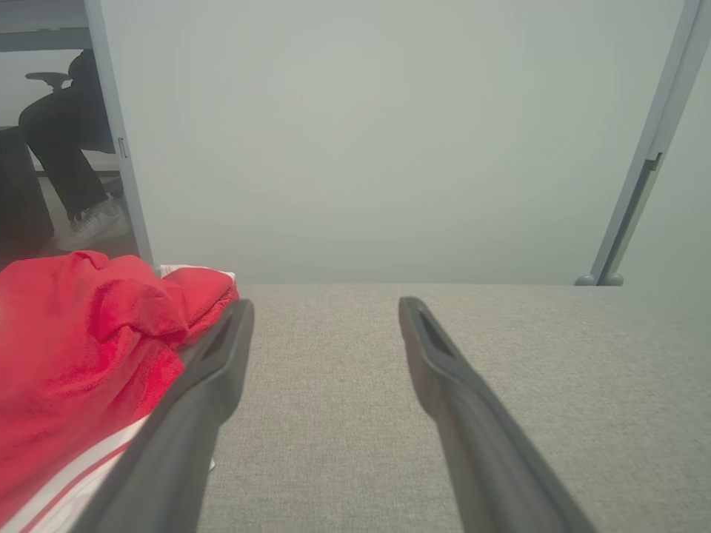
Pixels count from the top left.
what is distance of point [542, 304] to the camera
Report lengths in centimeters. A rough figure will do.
About 44 centimeters
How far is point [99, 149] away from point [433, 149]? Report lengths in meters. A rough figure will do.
About 1.28 meters
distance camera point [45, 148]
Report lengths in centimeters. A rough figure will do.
About 114 centimeters
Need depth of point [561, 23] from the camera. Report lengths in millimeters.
About 576 millimeters
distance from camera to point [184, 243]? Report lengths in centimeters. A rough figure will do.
About 69 centimeters
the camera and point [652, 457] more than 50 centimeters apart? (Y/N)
N
